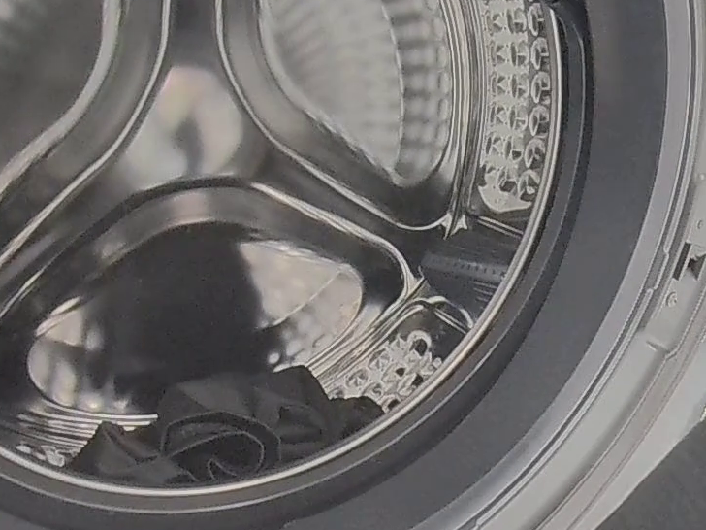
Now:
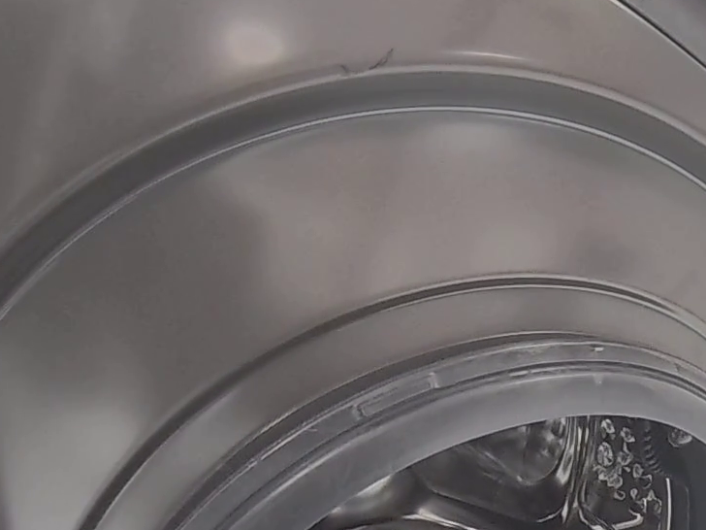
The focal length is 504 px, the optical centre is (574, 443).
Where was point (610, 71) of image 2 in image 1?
out of view
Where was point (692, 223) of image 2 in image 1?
out of view
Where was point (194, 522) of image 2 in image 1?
moved
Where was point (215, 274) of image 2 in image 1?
out of view
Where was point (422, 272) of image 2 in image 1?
out of view
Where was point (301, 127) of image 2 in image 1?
out of view
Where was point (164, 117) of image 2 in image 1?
out of view
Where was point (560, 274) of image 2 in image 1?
out of view
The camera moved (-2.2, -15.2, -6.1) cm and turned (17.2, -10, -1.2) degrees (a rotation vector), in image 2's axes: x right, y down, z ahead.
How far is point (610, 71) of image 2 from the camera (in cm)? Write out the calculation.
Same point in image 1: out of view, so can't triangulate
Depth ≈ 11.7 cm
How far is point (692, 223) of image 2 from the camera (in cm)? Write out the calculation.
Same point in image 1: out of view, so can't triangulate
Depth ≈ 16.3 cm
